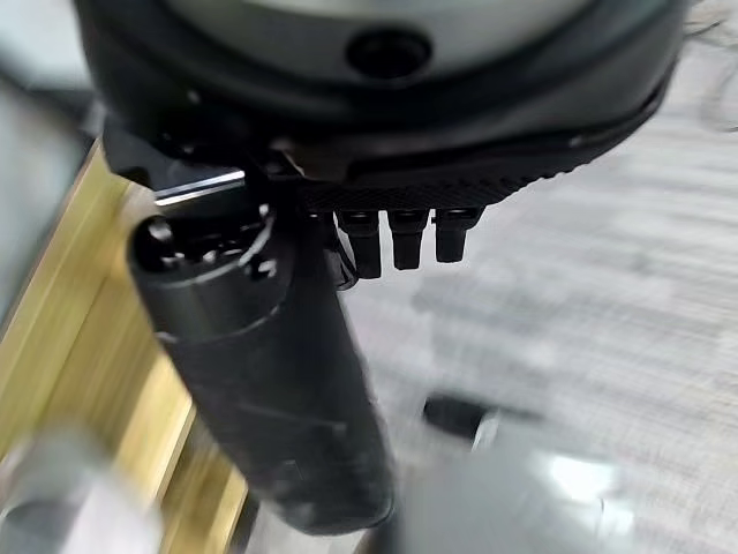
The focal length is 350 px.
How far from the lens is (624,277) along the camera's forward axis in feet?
1.932

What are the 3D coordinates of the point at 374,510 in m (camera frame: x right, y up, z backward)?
(0.002, -0.067, -0.105)

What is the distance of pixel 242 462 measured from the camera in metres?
0.087

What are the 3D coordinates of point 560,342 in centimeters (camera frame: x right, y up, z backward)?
(32.2, -9.2, -58.2)

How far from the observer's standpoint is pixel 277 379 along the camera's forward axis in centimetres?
7.5

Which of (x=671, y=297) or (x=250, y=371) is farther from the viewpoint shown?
(x=671, y=297)

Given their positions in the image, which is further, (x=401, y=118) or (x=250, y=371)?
(x=250, y=371)

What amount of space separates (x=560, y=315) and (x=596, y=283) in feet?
0.272

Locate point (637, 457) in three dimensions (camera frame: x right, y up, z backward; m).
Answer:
(0.397, -0.252, -0.511)

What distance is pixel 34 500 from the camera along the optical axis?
35.6 cm

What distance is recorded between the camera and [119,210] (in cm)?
45.9

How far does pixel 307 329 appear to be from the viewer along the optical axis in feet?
0.244

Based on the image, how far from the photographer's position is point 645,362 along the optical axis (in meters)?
0.547

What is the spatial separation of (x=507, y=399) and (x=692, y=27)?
2.689ft

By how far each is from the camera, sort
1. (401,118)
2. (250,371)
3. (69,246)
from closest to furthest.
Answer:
1. (401,118)
2. (250,371)
3. (69,246)

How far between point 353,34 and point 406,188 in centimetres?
3.3

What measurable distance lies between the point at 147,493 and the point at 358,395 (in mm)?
406

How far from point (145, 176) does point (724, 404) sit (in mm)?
743

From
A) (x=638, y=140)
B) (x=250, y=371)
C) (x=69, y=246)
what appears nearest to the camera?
(x=250, y=371)

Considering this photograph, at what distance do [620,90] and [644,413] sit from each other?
649 mm

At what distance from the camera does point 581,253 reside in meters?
0.616

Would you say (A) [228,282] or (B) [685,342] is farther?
(B) [685,342]

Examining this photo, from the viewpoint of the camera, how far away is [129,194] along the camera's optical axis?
17.57 inches
